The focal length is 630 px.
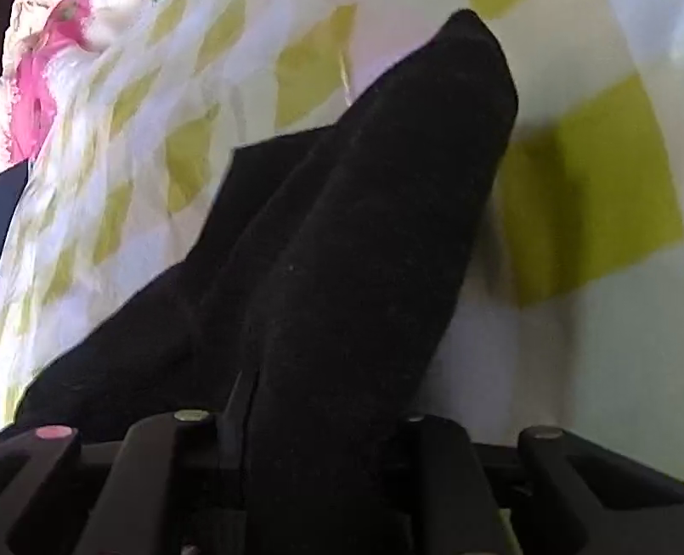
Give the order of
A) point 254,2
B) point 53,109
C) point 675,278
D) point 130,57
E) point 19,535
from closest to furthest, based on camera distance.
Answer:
point 19,535 < point 675,278 < point 254,2 < point 130,57 < point 53,109

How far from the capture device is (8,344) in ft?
1.99

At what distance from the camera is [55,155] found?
28.06 inches

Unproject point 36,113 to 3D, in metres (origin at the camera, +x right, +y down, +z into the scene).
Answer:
(-0.501, -0.266, 0.931)

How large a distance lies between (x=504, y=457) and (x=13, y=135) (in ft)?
3.57

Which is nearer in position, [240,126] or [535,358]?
[535,358]

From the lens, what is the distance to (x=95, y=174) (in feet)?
1.68

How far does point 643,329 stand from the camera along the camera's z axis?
0.14 metres

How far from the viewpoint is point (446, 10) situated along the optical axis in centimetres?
23.7

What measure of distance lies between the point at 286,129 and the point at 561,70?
0.14 meters

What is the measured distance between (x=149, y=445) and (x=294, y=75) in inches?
9.96

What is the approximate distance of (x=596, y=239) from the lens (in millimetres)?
159

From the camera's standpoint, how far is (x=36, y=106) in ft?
3.07

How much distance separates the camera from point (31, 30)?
49.19 inches

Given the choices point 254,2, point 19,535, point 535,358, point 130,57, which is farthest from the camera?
point 130,57

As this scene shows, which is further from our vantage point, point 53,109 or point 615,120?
point 53,109

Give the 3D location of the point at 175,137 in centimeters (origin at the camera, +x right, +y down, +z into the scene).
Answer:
(-10.5, -8.8, 38.4)

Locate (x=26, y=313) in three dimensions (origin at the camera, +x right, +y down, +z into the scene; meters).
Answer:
(-0.316, 0.040, 0.584)

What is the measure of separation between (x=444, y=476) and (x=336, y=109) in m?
0.21

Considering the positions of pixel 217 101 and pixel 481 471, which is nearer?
pixel 481 471

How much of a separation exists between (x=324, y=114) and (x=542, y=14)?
11.0cm

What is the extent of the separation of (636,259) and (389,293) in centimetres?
8.2

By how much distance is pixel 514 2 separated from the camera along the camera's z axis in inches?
8.19
